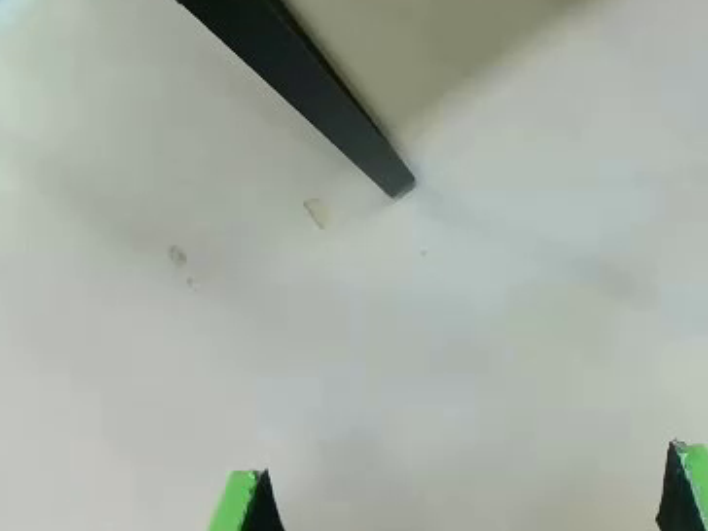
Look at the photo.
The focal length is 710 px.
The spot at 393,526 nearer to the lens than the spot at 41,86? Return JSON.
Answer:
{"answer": true}
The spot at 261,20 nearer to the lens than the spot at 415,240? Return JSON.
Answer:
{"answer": true}
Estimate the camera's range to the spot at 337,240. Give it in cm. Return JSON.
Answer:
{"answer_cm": 25}
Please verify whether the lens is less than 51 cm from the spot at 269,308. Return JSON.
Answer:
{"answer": true}
